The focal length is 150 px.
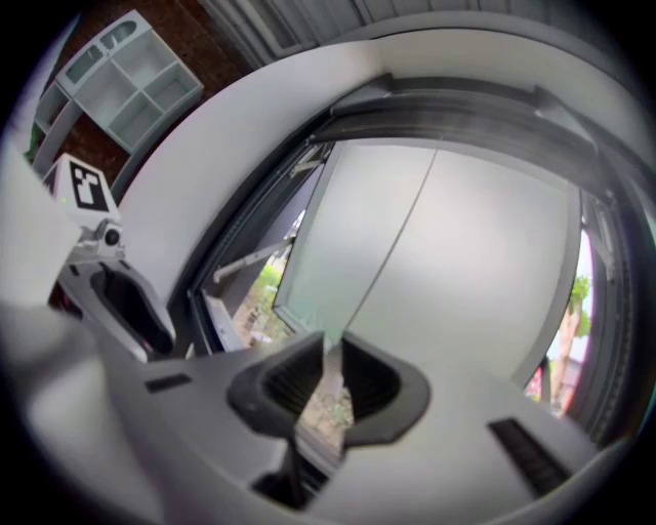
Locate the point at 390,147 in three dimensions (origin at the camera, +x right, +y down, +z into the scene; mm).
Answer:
(201, -379, 441)

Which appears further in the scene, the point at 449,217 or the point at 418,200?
the point at 418,200

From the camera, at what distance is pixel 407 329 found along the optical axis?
1.172 ft

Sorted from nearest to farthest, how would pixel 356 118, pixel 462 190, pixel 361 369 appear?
pixel 361 369 < pixel 462 190 < pixel 356 118

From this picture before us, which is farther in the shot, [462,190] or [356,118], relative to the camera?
[356,118]

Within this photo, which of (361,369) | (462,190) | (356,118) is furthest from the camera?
(356,118)

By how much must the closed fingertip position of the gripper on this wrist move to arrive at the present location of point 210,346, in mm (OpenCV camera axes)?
(-227, 118, 124)

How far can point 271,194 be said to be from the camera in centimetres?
42.3

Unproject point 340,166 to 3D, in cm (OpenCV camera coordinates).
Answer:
(3.8, -35.6, 54.8)

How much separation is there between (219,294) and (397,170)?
2.291ft

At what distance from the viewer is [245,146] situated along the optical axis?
365mm

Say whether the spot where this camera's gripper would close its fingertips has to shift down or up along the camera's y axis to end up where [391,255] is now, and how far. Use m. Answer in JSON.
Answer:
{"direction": "up", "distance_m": 0.060}

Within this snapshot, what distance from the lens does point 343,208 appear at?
51.6 cm

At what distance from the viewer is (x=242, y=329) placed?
6.177 feet

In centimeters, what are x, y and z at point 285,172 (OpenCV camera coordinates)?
(-13.9, -26.2, 42.8)

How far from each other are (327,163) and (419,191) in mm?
344

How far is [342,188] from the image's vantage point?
529mm

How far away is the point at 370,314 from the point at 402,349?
12.9cm

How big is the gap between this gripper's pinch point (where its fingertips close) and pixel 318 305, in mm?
432

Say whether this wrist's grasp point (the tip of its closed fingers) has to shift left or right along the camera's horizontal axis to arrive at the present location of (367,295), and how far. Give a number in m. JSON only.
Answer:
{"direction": "right", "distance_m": 0.112}

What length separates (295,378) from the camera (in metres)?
0.065

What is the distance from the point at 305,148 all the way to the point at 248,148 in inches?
7.15

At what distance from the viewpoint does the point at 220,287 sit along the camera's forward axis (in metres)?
0.433

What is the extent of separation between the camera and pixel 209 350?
0.720 ft

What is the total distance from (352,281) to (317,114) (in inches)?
25.16

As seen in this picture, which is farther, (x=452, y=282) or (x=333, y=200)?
(x=333, y=200)

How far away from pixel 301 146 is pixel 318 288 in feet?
1.594
